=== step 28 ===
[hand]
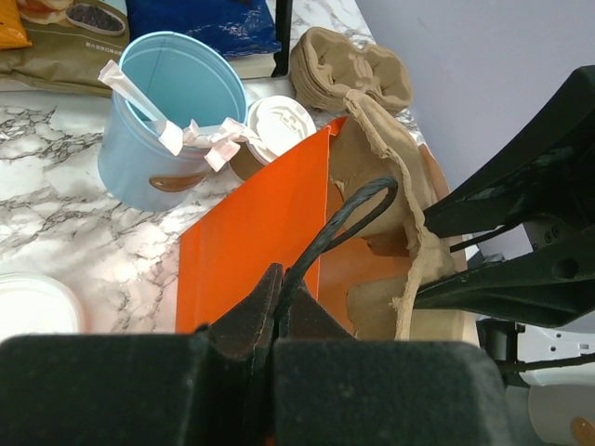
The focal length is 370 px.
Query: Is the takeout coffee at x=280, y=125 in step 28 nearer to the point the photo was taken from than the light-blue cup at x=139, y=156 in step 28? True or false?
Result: False
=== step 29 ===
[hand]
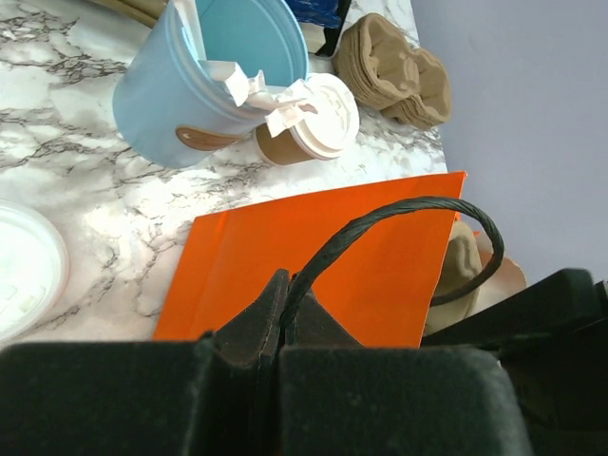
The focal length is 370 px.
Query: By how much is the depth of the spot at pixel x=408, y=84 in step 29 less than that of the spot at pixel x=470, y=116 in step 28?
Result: 162 mm
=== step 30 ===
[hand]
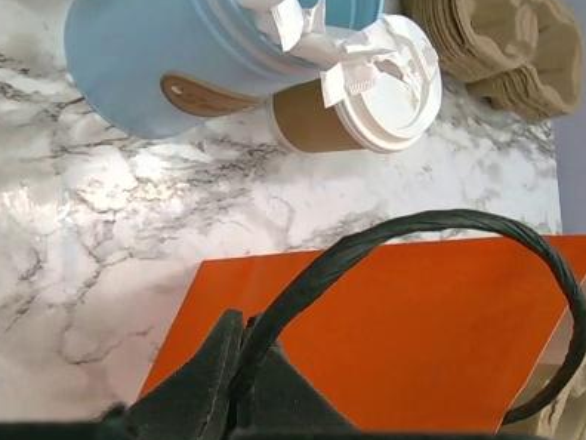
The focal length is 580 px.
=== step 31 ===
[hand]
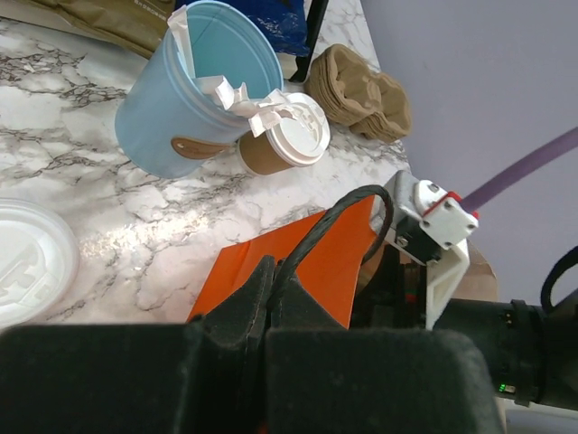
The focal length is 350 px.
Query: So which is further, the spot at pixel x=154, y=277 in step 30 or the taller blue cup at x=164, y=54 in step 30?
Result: The spot at pixel x=154, y=277 in step 30
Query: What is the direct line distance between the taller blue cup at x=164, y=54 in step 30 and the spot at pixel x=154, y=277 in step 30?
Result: About 149 mm
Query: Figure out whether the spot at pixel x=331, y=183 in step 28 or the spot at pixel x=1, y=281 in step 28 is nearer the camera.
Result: The spot at pixel x=331, y=183 in step 28
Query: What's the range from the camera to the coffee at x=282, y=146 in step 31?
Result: About 395 mm
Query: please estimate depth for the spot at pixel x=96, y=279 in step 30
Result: About 342 mm
